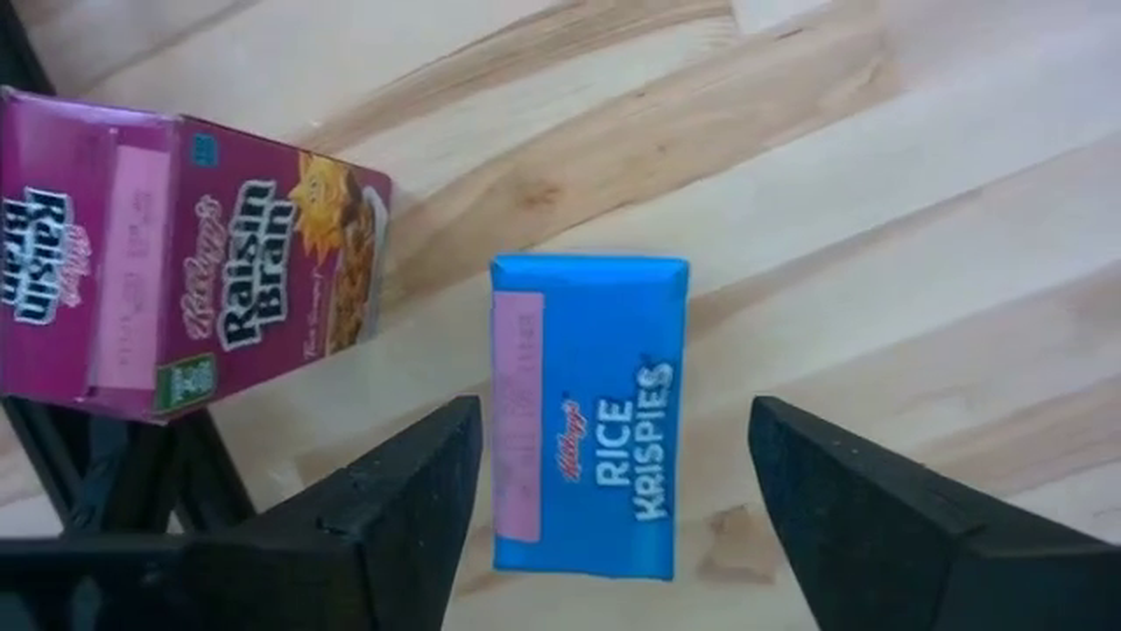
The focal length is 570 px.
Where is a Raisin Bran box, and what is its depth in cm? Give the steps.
Position in the image: (177, 262)
Edges: (152, 417), (202, 119)
Apparent span = sqrt((202 - 152)^2 + (417 - 119)^2) = 302 px
Actual span: about 6.9 cm
Depth = focal length * actual span / apparent span = 570 * 6.9 / 302 = 13.0 cm
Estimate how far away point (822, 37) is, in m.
0.215
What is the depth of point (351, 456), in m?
0.256
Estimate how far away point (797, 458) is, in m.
0.087
